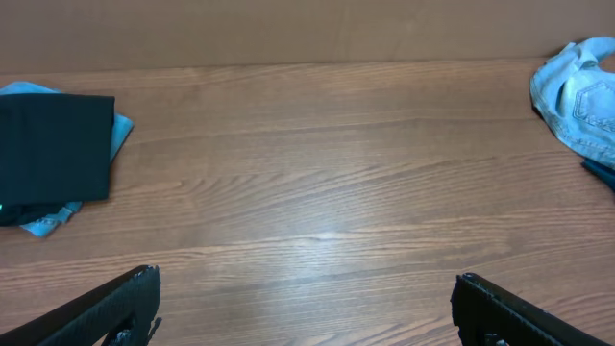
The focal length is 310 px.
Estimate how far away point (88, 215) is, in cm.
52.6
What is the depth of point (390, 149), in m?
0.636
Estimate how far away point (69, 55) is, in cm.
58.5
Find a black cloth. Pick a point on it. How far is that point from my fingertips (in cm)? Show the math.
Where the fingertips would meet: at (305, 284), depth ≈ 9.5 cm
Black cloth: at (56, 125), depth ≈ 49.1 cm
Forward = object depth − fingertip depth = 49.1 − 9.5 = 39.6 cm
Right of the fingertips ≈ -40.1 cm
Down from the fingertips ≈ -11.0 cm
Distance = √(forward² + right² + down²) = √(39.6² + (-40.1)² + (-11.0)²) = 57.4 cm
